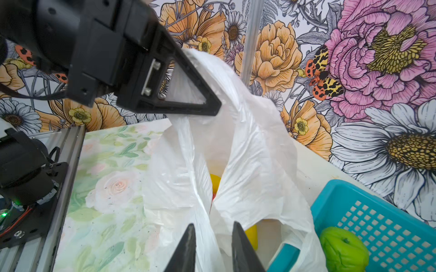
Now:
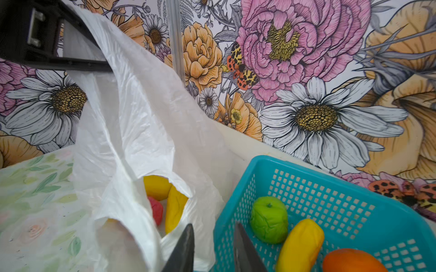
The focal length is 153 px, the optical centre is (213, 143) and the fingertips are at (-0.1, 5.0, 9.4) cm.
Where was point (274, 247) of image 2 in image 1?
out of view
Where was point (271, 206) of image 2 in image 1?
[348, 242]
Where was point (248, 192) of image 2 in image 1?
[319, 218]
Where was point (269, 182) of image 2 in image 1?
[344, 213]
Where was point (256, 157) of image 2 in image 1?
[333, 181]
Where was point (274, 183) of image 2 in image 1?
[350, 216]
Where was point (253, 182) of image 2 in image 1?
[325, 208]
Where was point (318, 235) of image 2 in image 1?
out of view
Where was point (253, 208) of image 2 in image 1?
[322, 236]
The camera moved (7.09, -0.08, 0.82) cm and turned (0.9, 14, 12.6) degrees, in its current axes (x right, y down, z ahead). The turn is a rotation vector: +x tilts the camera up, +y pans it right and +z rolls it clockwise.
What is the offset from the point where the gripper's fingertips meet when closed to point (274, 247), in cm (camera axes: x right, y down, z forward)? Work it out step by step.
Match in image 1: out of view, so can't triangulate
Depth by eye ~ 28.9 cm
Right of the camera ~ 11.5 cm
Down from the camera ~ 18.3 cm
Offset = (right, down, depth) - fingertips = (11.5, 18.3, 28.9) - (-0.1, 5.0, 9.4) = (11.6, 13.3, 19.5) cm
Between the fingers? no
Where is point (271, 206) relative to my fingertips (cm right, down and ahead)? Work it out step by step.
Match in image 1: (348, 242)
Lens distortion: small
Without the rotation = (348, 242) rotated by (-0.9, -14, -12.6) degrees = (308, 205)
Disparity in x = 308 - 271 = 37 px
Pixels from centre = 308 - 213 = 95 px
Depth = (focal length * move right - pixels from centre * move ahead) / disparity = (153 * 7.09 - 95 * 0.82) / 37 = (1084.77 - 77.9) / 37 = 1006.87 / 37 = 27.2 cm
Right of the camera ~ 10.2 cm
Down from the camera ~ 10.4 cm
Offset = (right, down, depth) - fingertips = (10.2, 10.4, 27.2) - (-0.1, 5.0, 9.4) = (10.3, 5.4, 17.8) cm
Between the fingers? no
